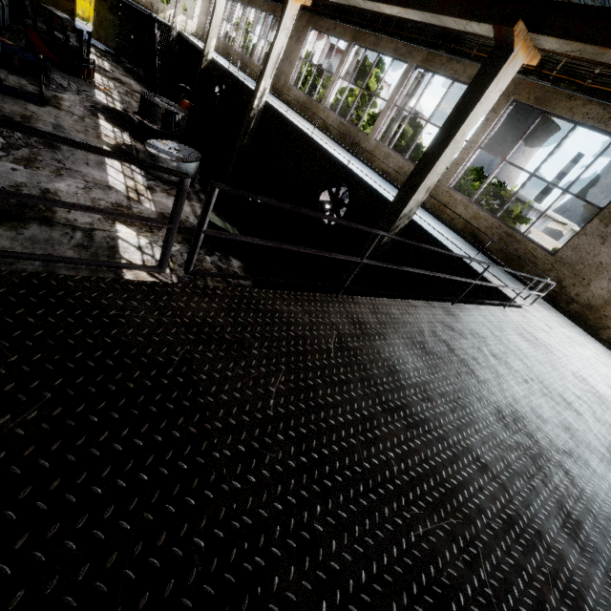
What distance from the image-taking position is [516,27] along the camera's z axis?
5367 millimetres

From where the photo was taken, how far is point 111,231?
8375 mm

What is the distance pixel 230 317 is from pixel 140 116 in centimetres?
1647

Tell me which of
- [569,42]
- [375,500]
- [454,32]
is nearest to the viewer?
[375,500]

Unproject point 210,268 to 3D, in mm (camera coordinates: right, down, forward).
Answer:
(-2866, -1109, 9219)

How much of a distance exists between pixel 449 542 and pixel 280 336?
131 cm

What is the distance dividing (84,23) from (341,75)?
37.0 meters

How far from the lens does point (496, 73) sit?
590 cm

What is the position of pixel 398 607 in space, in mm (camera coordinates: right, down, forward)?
(335, 1088, 1100)

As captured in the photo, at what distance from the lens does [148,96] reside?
13.7 m

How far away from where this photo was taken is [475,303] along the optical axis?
8.95 m

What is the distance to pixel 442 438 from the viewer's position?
1.91 m

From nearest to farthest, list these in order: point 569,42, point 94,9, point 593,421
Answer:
point 593,421, point 569,42, point 94,9

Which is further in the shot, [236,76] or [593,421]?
[236,76]

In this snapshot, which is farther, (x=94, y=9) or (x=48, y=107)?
(x=94, y=9)

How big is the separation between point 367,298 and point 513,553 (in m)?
1.98

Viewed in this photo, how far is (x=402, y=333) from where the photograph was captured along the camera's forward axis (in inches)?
107

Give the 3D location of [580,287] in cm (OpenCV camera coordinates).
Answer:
(646, -41, 717)

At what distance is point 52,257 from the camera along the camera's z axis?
1389 millimetres

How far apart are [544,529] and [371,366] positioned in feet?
4.24

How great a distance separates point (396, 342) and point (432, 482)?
3.76ft

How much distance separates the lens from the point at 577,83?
7.26 meters

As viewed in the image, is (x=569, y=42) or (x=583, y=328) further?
(x=583, y=328)
